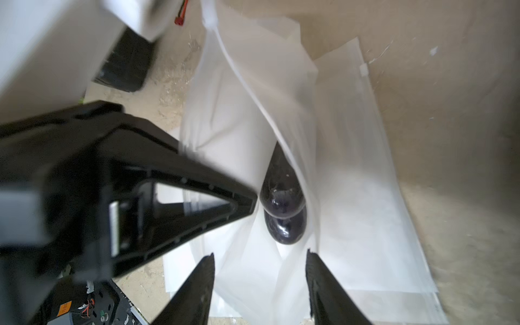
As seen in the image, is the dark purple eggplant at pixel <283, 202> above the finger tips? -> Yes.
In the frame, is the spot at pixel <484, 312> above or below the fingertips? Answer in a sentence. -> In the frame, the spot at pixel <484, 312> is below the fingertips.
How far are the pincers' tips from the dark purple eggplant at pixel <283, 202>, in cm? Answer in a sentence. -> From the end effector fingertips to the dark purple eggplant at pixel <283, 202> it is 4.2 centimetres.
